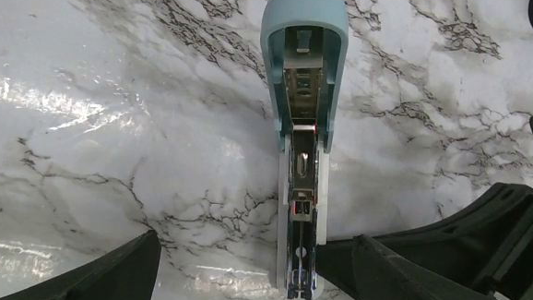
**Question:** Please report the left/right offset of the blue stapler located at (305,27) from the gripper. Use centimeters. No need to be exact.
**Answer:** right: 2 cm

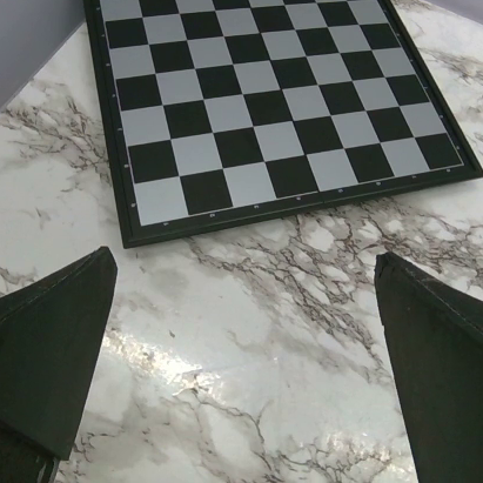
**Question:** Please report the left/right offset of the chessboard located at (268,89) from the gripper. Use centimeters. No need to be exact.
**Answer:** right: 1 cm

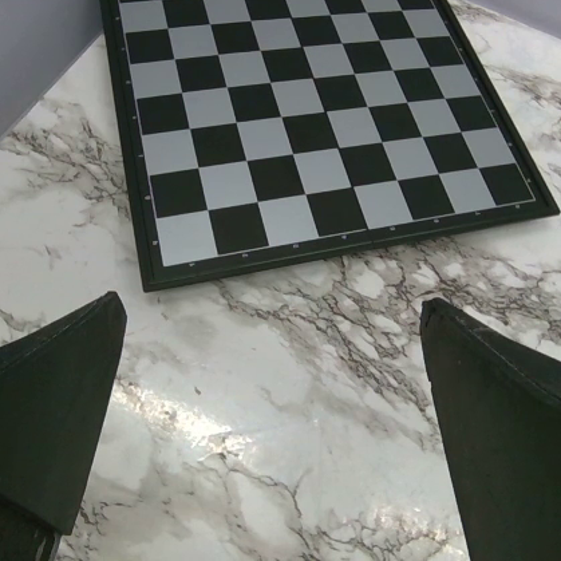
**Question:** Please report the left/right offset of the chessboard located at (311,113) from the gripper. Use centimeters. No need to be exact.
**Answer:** right: 2 cm

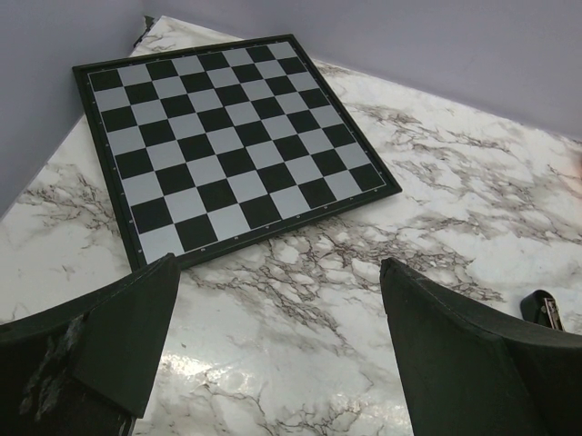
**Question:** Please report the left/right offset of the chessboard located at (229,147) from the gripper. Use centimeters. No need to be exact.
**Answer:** left: 7 cm

